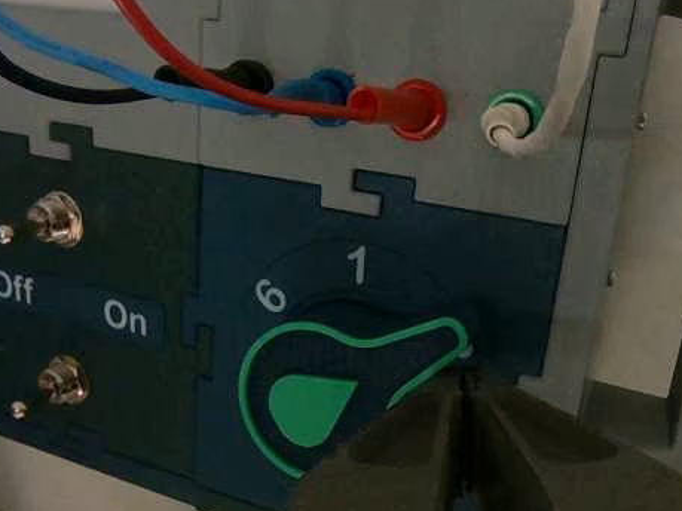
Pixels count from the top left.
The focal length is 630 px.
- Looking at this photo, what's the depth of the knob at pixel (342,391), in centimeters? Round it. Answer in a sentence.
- The depth of the knob at pixel (342,391) is 15 cm.
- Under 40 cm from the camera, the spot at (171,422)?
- Yes
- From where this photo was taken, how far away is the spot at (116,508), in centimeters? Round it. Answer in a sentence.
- Along the camera's viewing axis, the spot at (116,508) is 36 cm out.
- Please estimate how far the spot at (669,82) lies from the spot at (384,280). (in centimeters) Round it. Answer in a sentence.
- The spot at (669,82) and the spot at (384,280) sit about 12 cm from each other.
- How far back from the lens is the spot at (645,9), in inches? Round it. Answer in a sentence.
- The z-distance from the camera to the spot at (645,9) is 5 in.
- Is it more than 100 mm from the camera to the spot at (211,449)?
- Yes
